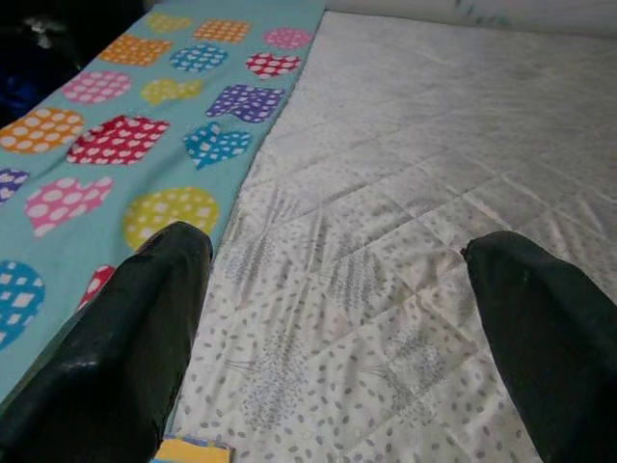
Pixel (217, 141): more than 200 centimetres from the lens or not? (yes/no)

no

How far does the camera sit from pixel (547, 434)? Round it.

It's 7 centimetres away.

For my depth test, please say which of pixel (413, 203) and pixel (505, 34) is the farther object.

Looks like pixel (505, 34).

How far back from the lens is pixel (289, 107)? Round it.

I'd estimate 79 centimetres.

Determine the distance from pixel (217, 141) to pixel (413, 203). Round it.

They're about 35 centimetres apart.

How far away from the viewer does pixel (600, 79) sit? Round it.

Estimated at 93 centimetres.

Pixel (381, 255) — depth? Round it.

It's about 54 centimetres away.

How long would a straight line from pixel (289, 107) to pixel (381, 255) be? Round it.

roughly 40 centimetres

